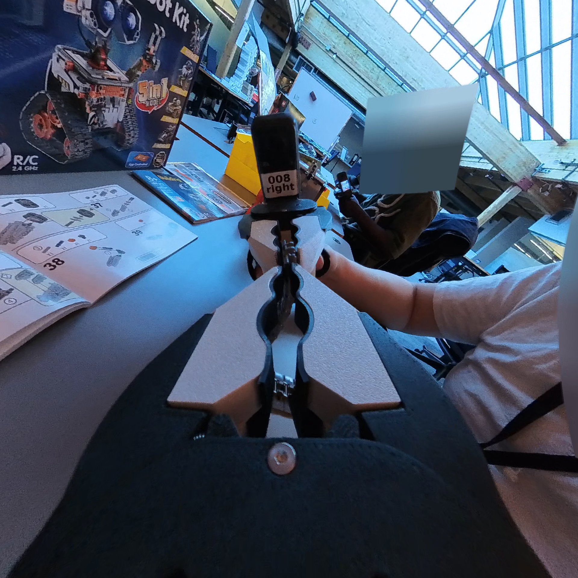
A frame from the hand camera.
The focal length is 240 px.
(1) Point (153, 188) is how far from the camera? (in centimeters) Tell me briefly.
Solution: Point (153, 188) sits about 36.9 centimetres away.
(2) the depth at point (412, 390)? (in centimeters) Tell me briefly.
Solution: Looks like 6.7 centimetres.
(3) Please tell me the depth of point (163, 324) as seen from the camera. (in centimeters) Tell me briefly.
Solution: 21.8 centimetres from the camera.
